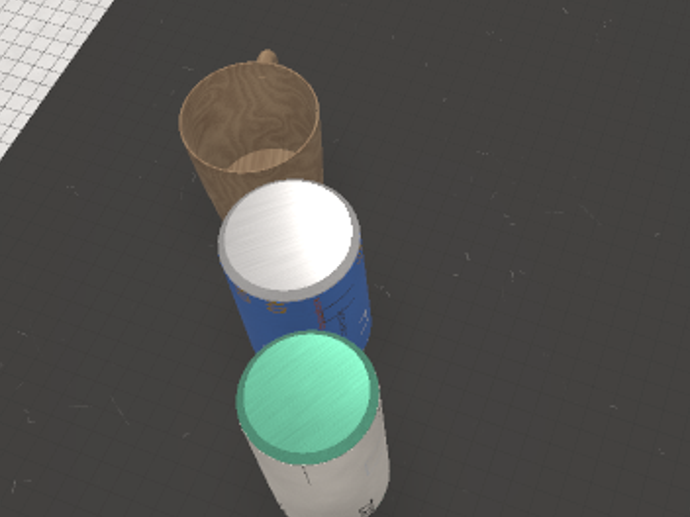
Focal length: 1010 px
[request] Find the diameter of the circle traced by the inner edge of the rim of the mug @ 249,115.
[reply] 8.0 cm.
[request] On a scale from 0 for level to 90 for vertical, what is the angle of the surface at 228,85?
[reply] 87 degrees.
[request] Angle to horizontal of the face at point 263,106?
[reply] 86 degrees.
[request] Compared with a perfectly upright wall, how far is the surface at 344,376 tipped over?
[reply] 90 degrees.
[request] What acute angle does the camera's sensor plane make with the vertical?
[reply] 60 degrees.
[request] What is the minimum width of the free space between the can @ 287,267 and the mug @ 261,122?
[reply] 2.5 cm.
